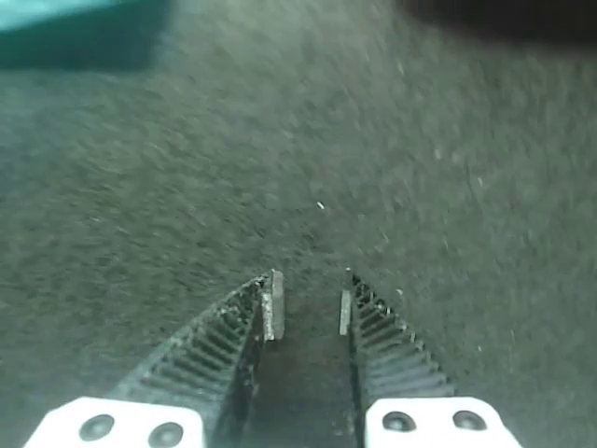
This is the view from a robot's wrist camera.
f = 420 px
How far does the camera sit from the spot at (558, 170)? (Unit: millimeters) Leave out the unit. 138
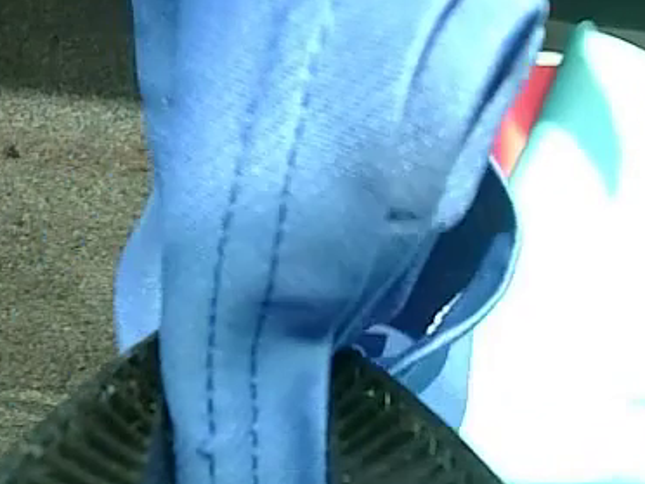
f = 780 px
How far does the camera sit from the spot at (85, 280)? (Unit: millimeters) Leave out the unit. 277
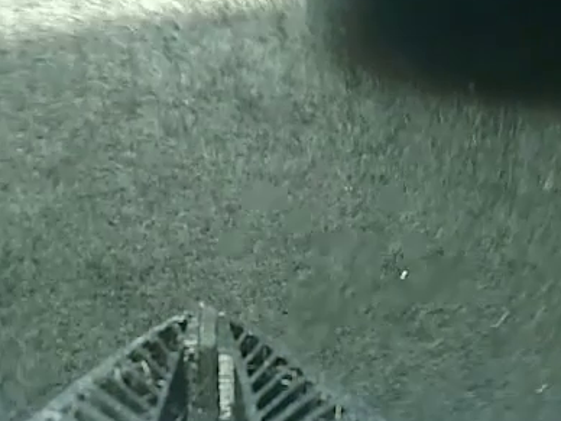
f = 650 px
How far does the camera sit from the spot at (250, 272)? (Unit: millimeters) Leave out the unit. 148
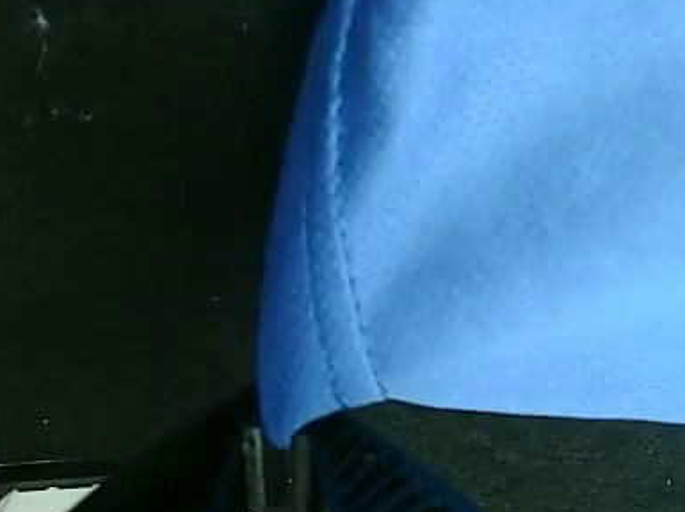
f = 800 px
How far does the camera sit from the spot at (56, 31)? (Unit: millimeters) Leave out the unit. 161
